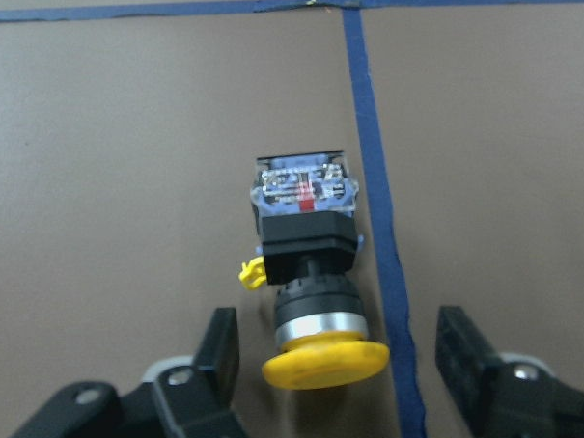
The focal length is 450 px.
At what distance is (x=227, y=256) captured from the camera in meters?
0.178

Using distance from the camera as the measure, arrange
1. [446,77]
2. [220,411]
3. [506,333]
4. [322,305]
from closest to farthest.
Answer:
[220,411] < [322,305] < [506,333] < [446,77]

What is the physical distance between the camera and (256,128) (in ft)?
0.672

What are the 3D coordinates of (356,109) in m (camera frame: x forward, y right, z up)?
(0.209, 0.030, 0.051)

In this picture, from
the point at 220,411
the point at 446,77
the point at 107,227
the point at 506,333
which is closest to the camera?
the point at 220,411

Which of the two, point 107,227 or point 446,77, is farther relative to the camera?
point 446,77

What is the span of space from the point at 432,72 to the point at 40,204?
18.7 centimetres

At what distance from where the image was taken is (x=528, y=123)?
20.5 cm

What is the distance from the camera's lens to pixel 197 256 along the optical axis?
0.584ft

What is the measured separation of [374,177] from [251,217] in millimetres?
55

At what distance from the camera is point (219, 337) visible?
0.132m

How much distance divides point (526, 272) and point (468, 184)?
4.3 cm

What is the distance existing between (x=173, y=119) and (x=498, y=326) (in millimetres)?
162

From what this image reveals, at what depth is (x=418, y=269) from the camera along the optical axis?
174 mm

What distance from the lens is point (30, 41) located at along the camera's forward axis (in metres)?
0.230

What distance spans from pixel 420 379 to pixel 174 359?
0.276 ft

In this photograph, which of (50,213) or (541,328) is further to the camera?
(50,213)

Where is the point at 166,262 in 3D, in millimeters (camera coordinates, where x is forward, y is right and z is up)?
(177, -49, -17)

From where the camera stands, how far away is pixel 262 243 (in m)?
0.147

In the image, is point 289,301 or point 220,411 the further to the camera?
point 289,301

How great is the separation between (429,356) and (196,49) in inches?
7.00

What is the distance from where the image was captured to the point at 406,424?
150 millimetres

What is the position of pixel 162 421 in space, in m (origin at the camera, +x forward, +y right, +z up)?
(0.092, -0.026, -0.041)
